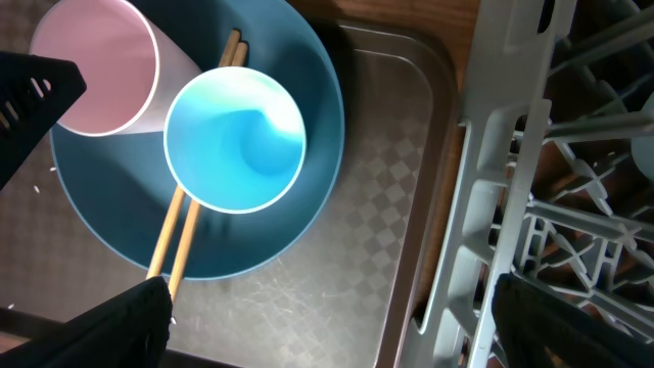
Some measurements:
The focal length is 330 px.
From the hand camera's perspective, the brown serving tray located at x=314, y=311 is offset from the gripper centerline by five inches down.
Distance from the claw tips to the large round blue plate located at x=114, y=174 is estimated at nine inches.
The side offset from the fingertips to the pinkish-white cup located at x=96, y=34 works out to five inches to the left.
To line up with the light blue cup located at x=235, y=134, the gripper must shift left.
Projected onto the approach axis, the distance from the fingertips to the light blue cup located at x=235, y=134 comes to seven inches.
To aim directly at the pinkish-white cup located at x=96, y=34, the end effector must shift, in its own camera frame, up.
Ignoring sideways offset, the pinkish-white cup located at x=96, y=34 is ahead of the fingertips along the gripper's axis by six inches.
